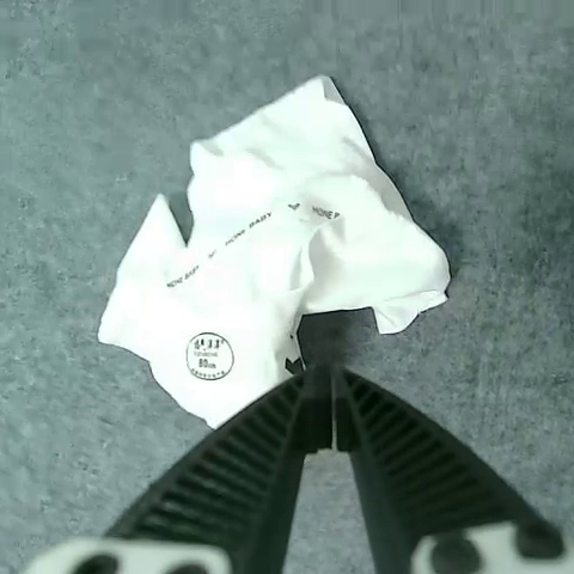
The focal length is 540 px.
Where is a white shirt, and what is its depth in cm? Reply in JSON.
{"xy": [279, 239], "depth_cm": 24.8}
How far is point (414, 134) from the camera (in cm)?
30.6
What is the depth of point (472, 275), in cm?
29.1
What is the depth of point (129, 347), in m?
0.299
